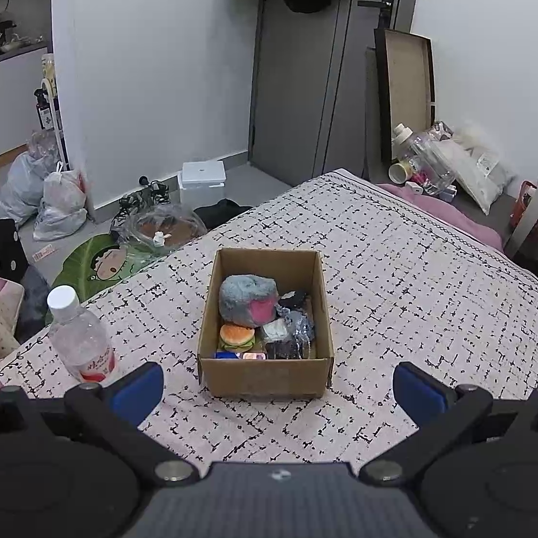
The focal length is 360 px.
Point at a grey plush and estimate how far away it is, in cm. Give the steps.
Location: (239, 291)
Edge pixels: (245, 326), (250, 275)
Size in pixels = sqrt((250 - 245)**2 + (326 - 275)**2) = 51 px
Real size ~ 7.4 cm
Depth = focal length * real size / size in pixels = 360 * 7.4 / 51 = 52.2 cm
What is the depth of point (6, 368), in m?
0.425
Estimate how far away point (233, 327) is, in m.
0.502
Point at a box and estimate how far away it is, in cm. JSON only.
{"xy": [297, 269], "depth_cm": 55.5}
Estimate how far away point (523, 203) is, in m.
0.833
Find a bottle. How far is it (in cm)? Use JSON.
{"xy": [78, 335], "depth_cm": 31.0}
